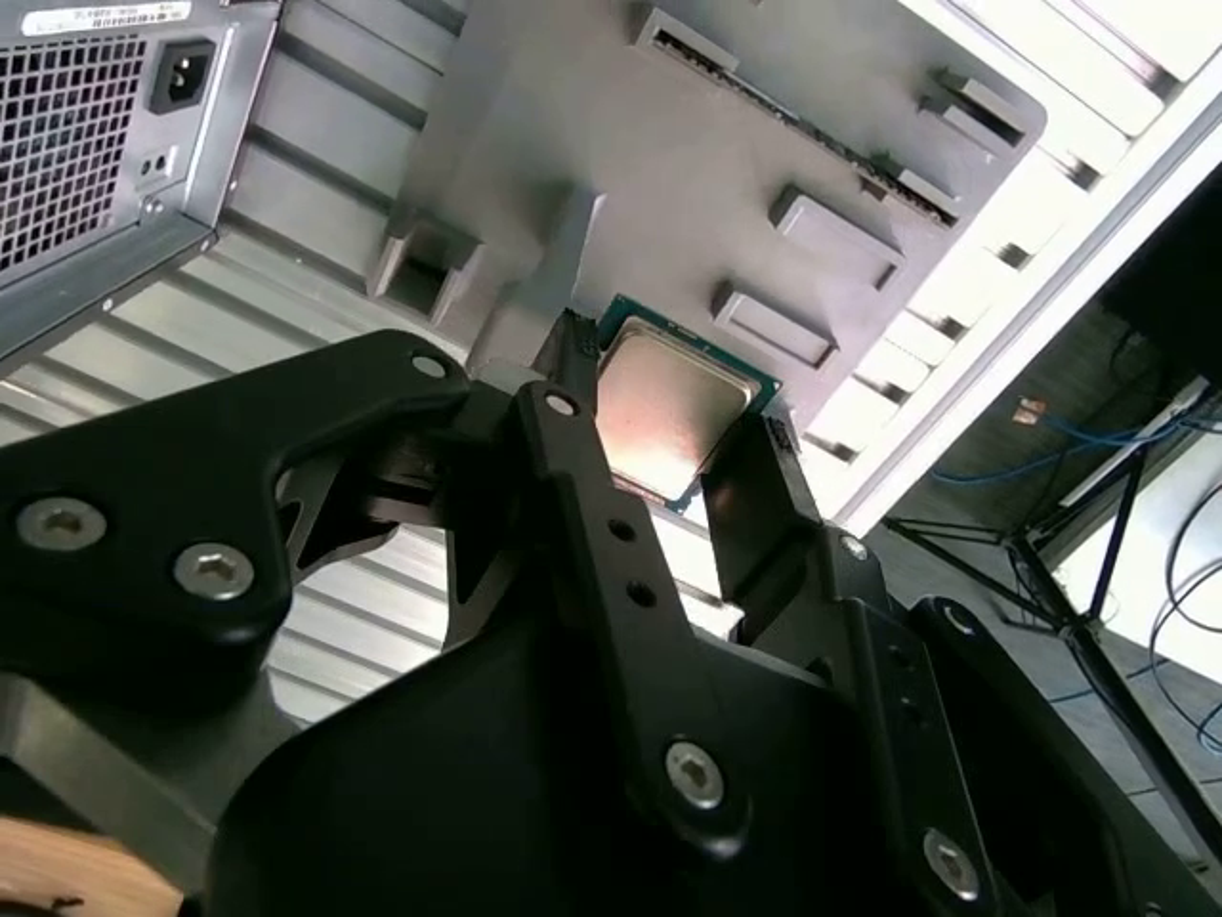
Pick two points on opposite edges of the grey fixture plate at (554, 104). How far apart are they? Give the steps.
Physical span ≈ 22.5 cm
Opposite edges: (431, 109), (956, 240)
Span in the image = √((956 - 431)² + (240 - 109)²) = 541 px
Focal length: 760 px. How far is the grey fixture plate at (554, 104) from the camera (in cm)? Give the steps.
Depth = focal length · physical span / span in the image = 760 · 22.5 / 541 = 31.6 cm
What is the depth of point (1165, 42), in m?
0.286
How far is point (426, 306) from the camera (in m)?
0.311
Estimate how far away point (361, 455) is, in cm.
10.0
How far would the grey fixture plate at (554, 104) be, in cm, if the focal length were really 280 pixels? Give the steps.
Depth = focal length · physical span / span in the image = 280 · 22.5 / 541 = 11.6 cm
